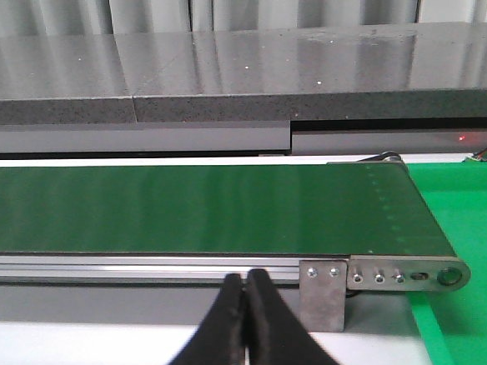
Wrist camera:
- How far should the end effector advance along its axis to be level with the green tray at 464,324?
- 16.3 centimetres
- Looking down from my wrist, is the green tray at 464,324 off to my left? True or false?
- False
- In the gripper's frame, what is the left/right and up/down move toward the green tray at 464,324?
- Right by 16.5 centimetres and down by 13.5 centimetres
